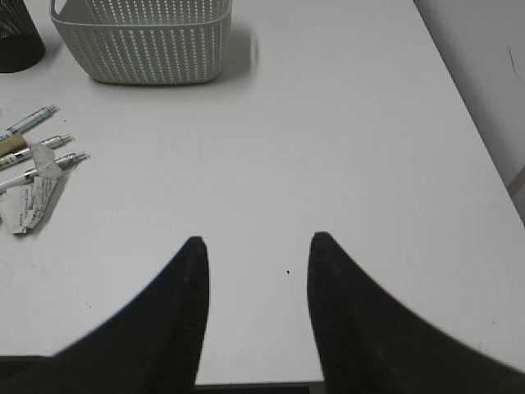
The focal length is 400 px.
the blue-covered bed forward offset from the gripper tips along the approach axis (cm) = Blue-covered bed not found.
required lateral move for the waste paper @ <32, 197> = left
